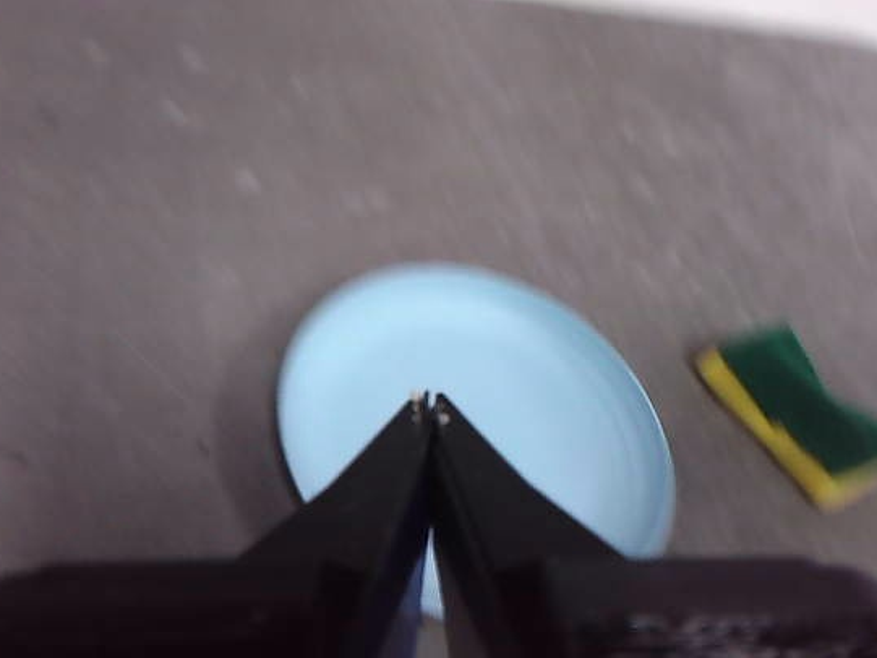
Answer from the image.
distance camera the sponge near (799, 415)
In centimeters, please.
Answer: Approx. 43.3 cm
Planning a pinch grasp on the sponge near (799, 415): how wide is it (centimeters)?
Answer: Approx. 5.3 cm
